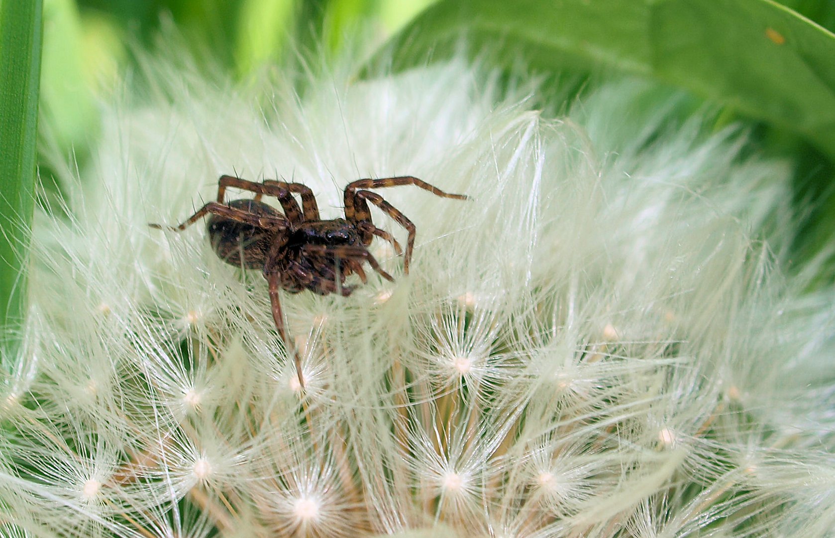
Pixel <474, 240> has a depth from the camera of 52 mm.
The spider at <304, 235> has a depth from the camera of 56 mm.
Pixel <776, 31> has a depth from the camera of 55 mm.
